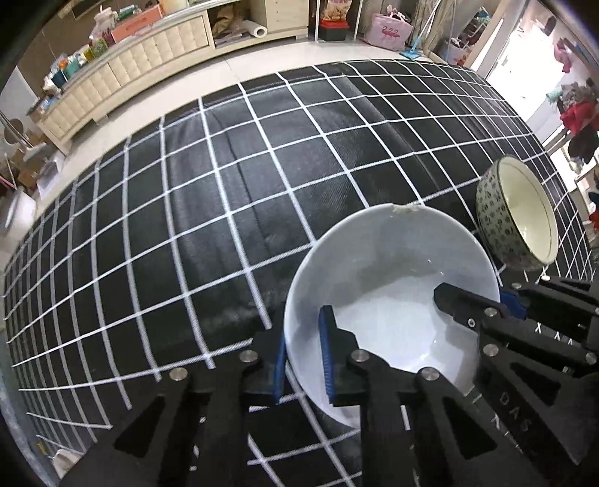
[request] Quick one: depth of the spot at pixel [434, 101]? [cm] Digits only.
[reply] 22.4
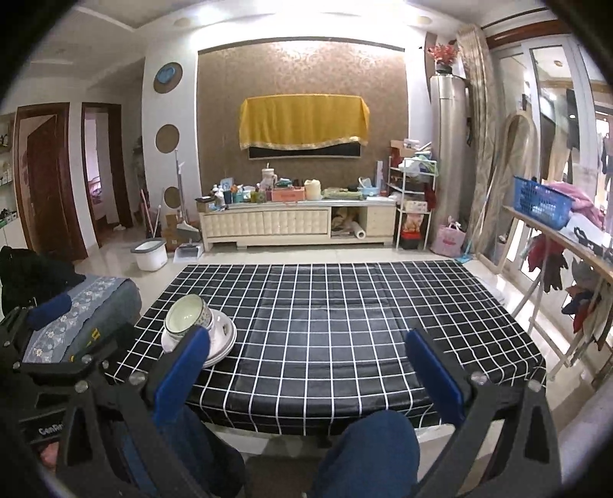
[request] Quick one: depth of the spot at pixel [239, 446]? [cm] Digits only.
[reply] 52.9
